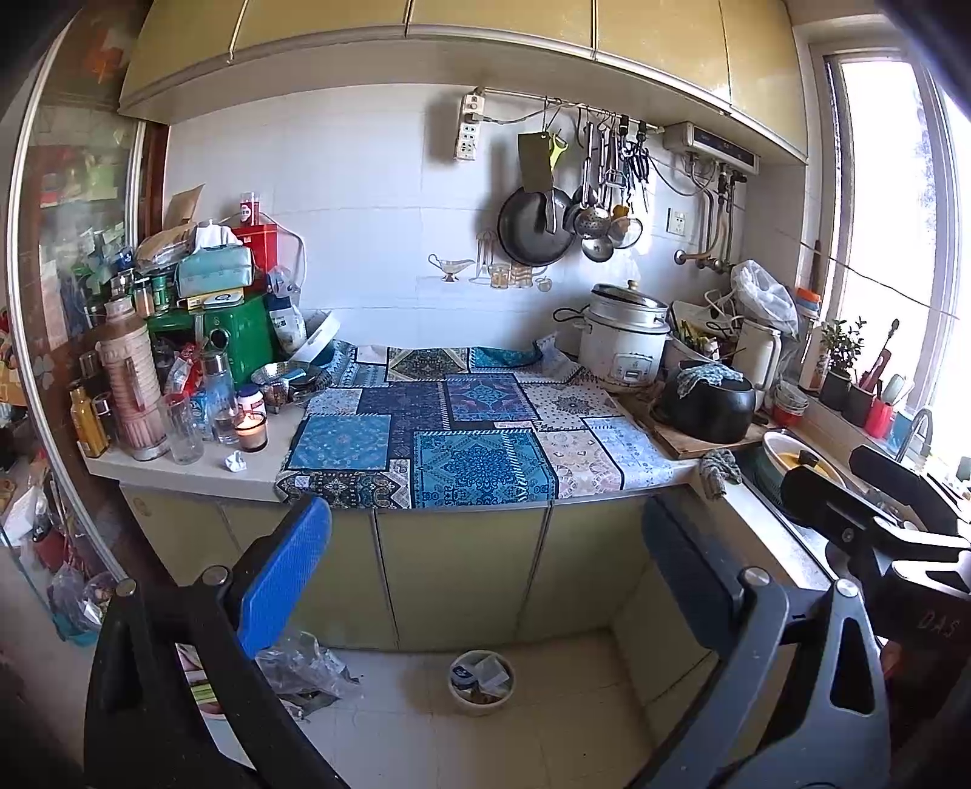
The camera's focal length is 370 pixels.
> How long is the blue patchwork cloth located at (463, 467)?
Approximately 249 mm.
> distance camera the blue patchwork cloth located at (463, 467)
Approximately 664 mm.
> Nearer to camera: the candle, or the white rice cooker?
The candle.
